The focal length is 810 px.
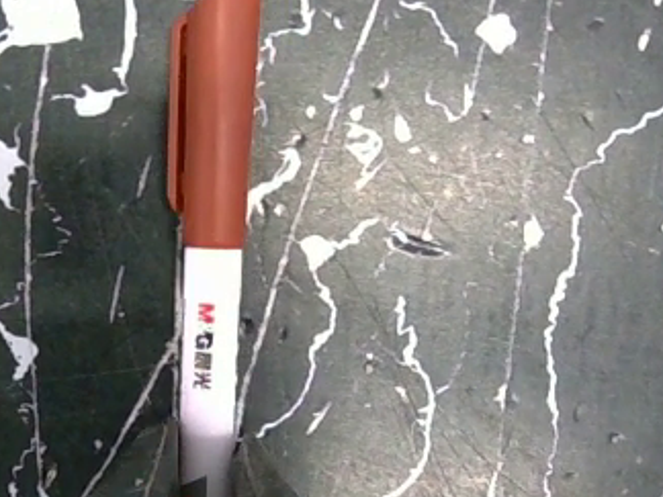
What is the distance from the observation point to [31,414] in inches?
5.58

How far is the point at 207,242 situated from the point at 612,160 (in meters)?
0.08

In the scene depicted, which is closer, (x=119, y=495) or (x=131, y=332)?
(x=119, y=495)

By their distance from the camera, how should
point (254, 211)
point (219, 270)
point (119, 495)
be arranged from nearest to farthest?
point (119, 495), point (219, 270), point (254, 211)

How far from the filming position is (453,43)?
0.15 m

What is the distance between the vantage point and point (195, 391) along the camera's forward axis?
0.427 ft

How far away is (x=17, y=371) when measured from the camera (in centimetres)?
14.1

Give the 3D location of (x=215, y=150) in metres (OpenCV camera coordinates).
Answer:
(-0.017, -0.014, 0.121)

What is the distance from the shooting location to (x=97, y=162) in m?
0.14

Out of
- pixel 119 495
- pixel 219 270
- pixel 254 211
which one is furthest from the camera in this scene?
pixel 254 211

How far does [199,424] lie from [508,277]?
0.06 metres

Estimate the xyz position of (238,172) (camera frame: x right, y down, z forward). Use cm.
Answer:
(-1.4, -1.1, 12.4)

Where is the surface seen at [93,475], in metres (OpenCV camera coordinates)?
(-0.045, 0.043, 0.144)

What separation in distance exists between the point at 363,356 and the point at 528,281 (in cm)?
3.4

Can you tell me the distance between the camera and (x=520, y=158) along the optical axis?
0.15 m

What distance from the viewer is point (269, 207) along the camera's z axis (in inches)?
5.78

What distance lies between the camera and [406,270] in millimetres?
152

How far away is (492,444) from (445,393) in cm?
1.4

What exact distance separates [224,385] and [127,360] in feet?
0.08

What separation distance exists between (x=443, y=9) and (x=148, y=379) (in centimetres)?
8.4

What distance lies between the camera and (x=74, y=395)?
0.14 m

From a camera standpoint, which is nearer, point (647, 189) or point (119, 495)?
point (119, 495)

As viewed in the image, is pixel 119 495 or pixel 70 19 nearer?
pixel 119 495
